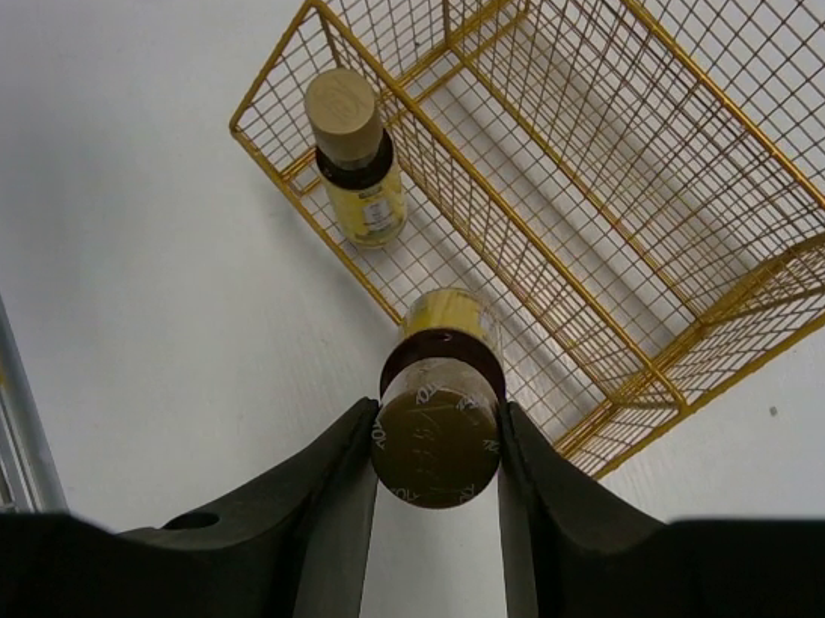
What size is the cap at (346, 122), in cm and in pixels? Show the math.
Real size: about 3.6 cm
Opposite edges: (329, 72), (359, 160)
Size in pixels = sqrt((359 - 329)^2 + (160 - 72)^2) = 93 px
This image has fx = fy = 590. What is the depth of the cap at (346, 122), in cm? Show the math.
Distance from the camera = focal length * real size / size in pixels = 590 * 3.6 / 93 = 22.8 cm
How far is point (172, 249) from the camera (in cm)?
42.0
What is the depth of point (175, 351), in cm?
41.5
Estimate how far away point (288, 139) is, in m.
0.424
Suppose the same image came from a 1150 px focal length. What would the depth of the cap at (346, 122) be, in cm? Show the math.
Distance from the camera = focal length * real size / size in pixels = 1150 * 3.6 / 93 = 44.5 cm
